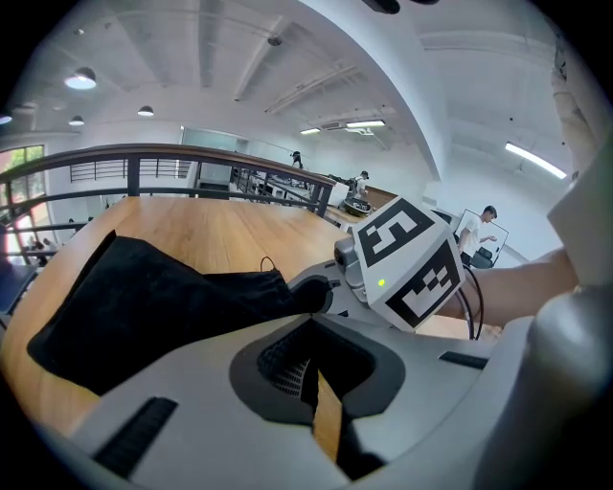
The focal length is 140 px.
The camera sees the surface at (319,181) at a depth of 101.7 cm.
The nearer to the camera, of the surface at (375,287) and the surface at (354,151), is the surface at (375,287).
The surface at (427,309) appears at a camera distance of 7.8 cm.
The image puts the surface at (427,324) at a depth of 24.6 cm.
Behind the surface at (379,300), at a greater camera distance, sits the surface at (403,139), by 306.3 cm.
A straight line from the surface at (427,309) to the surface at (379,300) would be 4.6 cm long.
